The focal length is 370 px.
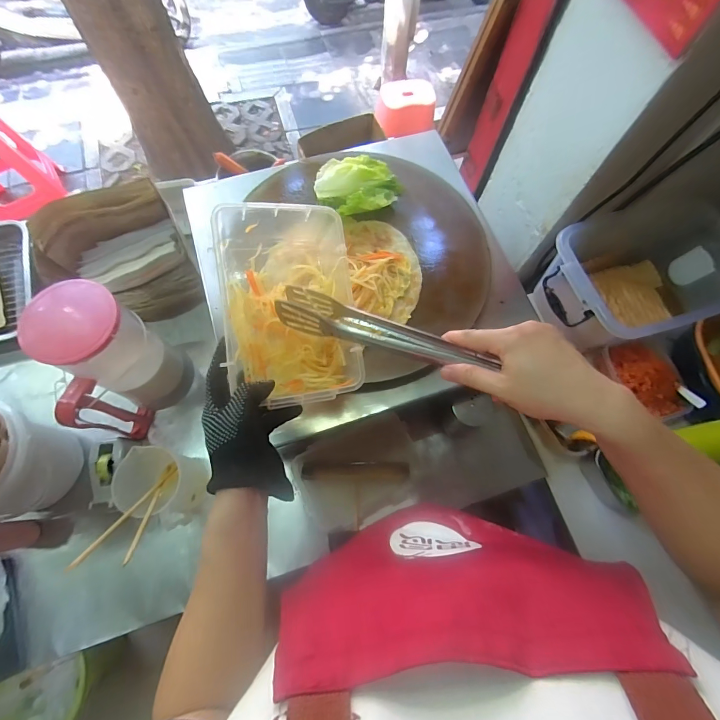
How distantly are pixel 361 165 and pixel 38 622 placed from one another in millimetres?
850

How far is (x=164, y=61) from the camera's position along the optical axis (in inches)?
65.25

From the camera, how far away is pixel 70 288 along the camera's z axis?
46.4cm

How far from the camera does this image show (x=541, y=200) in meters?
0.69

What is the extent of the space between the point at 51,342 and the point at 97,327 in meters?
0.05

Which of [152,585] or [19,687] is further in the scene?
[19,687]

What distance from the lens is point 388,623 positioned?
0.744 ft

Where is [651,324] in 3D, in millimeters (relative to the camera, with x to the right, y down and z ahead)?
(552, -66, 699)

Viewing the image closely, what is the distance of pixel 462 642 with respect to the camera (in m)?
0.21

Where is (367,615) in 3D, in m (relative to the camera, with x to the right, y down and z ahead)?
(0.005, 0.162, 0.235)

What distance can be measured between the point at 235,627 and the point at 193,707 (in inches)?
2.48

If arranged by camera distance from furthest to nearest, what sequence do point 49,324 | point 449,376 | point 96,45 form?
point 96,45
point 49,324
point 449,376

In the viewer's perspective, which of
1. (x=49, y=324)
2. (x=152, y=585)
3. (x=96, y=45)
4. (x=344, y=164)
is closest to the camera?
(x=49, y=324)

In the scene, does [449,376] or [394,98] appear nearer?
[449,376]

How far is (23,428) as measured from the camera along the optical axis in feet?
1.70

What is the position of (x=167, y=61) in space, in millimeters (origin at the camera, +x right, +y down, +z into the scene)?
(-868, -1346, 1666)

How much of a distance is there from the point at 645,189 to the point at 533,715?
77.3 centimetres

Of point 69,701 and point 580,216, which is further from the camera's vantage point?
point 69,701

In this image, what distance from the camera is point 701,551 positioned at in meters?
0.28

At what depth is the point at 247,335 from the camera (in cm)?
40.5

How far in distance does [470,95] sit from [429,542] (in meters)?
0.93

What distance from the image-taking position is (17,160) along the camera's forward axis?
1.89m

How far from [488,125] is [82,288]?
33.55 inches
